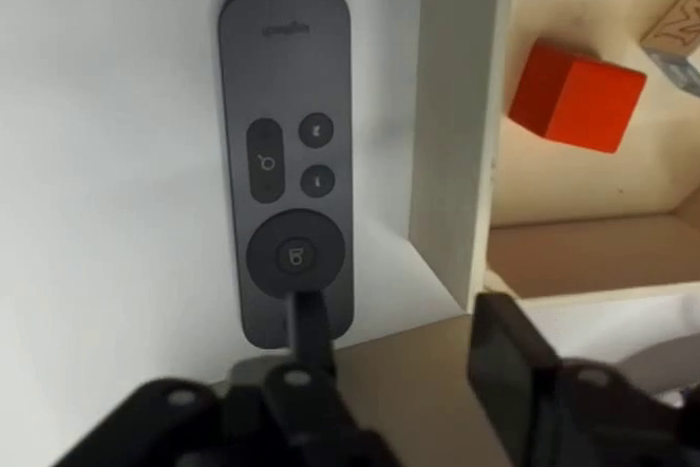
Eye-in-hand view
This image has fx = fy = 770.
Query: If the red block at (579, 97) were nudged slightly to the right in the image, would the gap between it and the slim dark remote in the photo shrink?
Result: no
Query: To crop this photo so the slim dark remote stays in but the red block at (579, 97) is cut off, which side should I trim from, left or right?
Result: right
